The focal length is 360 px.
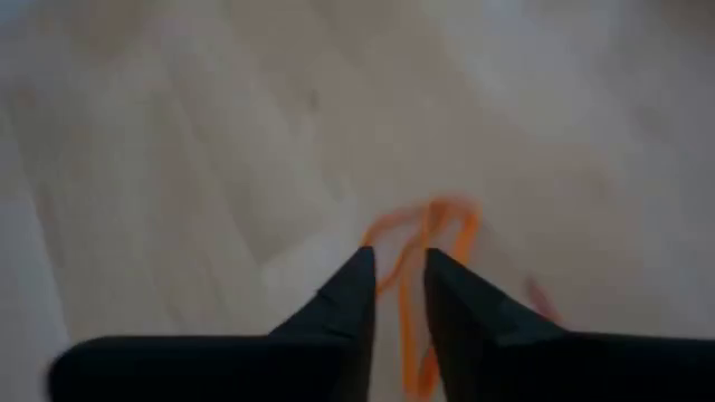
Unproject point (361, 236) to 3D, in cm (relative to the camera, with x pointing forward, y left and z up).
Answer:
(15.8, 0.0, -1.5)

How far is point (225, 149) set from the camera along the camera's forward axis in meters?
0.179

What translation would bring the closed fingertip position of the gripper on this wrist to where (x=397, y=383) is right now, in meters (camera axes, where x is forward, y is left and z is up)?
(0.029, -0.003, -0.050)

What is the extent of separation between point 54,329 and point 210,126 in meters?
0.114

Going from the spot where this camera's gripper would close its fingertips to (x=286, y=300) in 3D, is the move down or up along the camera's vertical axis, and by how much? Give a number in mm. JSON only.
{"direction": "down", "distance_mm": 23}

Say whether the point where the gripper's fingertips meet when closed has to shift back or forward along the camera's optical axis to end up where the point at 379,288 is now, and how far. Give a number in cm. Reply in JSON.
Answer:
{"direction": "forward", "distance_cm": 4.0}

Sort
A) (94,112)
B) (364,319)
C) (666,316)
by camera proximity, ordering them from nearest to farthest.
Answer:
(364,319), (666,316), (94,112)

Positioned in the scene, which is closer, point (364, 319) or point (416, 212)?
point (364, 319)

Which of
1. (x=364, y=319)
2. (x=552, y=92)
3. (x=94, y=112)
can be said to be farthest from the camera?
(x=94, y=112)

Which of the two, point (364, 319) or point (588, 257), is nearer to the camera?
point (364, 319)

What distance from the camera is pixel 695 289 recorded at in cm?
13.7

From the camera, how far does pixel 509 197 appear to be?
0.512 feet

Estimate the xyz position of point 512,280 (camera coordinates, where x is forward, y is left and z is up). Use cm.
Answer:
(14.5, -6.0, -3.1)

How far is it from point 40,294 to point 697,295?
27.5 cm

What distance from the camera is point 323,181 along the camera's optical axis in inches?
6.60

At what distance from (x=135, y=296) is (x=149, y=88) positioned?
0.110 metres

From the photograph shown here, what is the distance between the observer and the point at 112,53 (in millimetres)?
207

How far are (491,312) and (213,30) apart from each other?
0.210 meters

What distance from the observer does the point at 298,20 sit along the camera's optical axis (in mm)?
199

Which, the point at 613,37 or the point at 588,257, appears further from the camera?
the point at 613,37

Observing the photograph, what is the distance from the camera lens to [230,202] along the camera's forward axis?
0.555 ft

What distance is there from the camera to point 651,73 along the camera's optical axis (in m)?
0.167

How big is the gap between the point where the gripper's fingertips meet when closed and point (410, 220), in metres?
0.051

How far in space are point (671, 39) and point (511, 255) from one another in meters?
0.134

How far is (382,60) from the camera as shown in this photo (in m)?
0.185

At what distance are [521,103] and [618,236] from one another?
0.071 meters

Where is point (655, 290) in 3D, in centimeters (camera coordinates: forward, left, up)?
(13.8, -11.3, -3.4)
